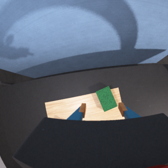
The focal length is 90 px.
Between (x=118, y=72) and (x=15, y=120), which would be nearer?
(x=118, y=72)

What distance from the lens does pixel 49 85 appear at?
0.48 meters

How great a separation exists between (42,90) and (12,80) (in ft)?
5.28

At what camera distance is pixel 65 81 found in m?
0.45

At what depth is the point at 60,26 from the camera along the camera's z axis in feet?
1.15

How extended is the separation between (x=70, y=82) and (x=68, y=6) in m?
0.35

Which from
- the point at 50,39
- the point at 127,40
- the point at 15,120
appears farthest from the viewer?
the point at 15,120

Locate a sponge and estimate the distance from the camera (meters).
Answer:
(106,98), 0.366 meters

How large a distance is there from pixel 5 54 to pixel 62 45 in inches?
18.59

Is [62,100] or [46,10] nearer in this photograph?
[46,10]

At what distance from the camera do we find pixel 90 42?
0.52 metres

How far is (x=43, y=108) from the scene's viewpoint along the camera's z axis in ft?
1.54

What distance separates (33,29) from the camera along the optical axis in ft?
1.09

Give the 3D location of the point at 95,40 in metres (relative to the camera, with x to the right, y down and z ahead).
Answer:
(0.066, -0.268, 0.492)

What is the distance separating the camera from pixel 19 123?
0.53m

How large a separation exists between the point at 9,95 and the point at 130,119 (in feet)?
2.91

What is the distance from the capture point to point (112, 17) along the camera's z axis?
0.30 meters

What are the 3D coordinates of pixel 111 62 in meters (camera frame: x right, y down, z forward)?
(0.283, -0.230, 0.867)
